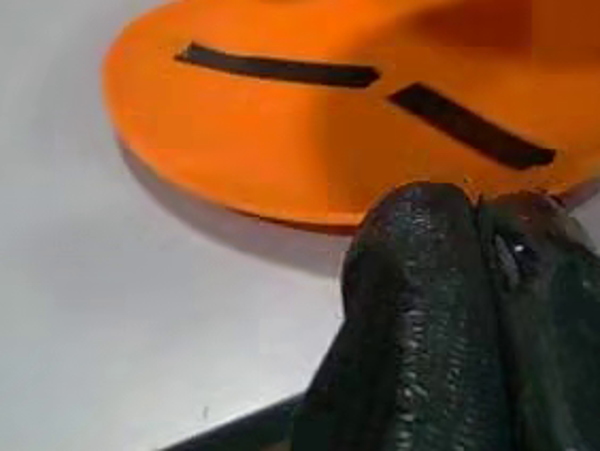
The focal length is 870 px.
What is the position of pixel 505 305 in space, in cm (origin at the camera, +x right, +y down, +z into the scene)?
(1.7, 0.7, 7.1)

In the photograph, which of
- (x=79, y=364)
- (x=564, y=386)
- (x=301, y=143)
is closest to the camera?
(x=564, y=386)

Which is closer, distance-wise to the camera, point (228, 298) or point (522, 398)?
point (522, 398)

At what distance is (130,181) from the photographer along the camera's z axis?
0.331m

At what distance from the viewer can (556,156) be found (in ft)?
0.951

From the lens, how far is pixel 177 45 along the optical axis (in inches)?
15.18

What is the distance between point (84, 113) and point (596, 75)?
213 mm

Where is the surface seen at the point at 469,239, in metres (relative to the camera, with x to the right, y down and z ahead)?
(0.015, 0.001, 0.075)

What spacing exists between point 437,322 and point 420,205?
0.057 feet

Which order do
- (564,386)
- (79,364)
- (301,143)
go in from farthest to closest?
(301,143) > (79,364) > (564,386)

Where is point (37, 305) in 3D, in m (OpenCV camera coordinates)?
(-0.083, 0.025, 0.289)

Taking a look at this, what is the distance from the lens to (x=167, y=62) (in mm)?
374

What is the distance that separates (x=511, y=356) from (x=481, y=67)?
299 mm

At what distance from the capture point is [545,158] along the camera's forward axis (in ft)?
0.953

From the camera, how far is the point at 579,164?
0.275 m

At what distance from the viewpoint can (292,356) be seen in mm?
254

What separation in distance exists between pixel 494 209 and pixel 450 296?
0.057ft

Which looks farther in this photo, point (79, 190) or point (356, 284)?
point (79, 190)

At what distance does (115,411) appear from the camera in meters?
0.250

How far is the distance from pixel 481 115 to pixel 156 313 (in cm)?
13.9

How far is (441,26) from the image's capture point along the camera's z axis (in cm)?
38.1

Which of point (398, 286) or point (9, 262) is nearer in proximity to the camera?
point (398, 286)

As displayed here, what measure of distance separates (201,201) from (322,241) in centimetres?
5.3
